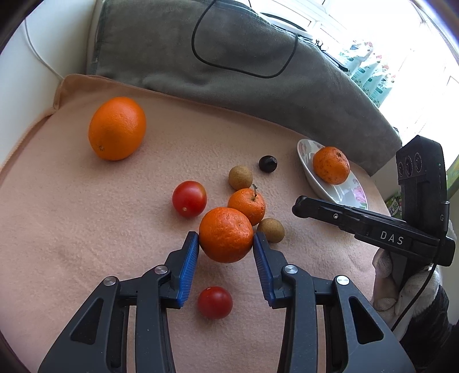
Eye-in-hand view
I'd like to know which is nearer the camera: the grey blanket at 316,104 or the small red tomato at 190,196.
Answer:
The small red tomato.
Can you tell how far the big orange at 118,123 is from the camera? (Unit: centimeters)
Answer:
13.2 cm.
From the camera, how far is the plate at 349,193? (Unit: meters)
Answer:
0.283 m.
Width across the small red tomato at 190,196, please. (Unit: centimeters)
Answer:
3.0 cm.
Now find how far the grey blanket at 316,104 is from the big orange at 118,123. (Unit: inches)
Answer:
12.7 in.
